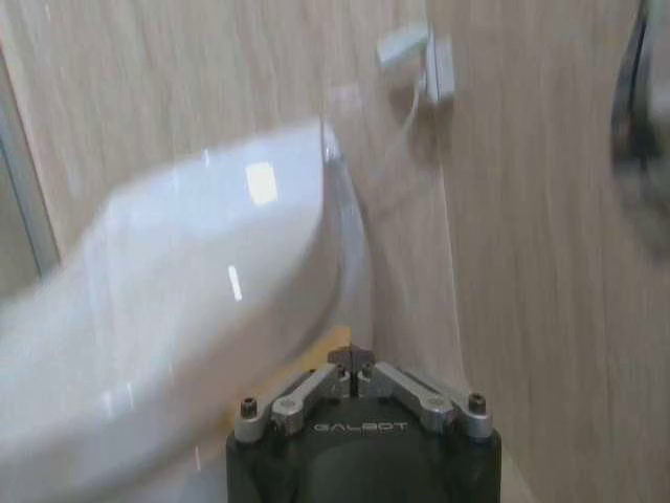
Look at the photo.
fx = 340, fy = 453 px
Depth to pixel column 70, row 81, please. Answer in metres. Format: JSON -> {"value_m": 0.76}
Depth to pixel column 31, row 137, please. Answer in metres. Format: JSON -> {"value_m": 0.78}
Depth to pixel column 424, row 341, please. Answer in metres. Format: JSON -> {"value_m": 0.84}
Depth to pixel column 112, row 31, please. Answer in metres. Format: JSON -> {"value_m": 0.76}
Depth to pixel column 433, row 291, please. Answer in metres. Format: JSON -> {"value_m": 0.83}
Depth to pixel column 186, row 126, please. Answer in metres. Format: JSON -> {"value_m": 0.79}
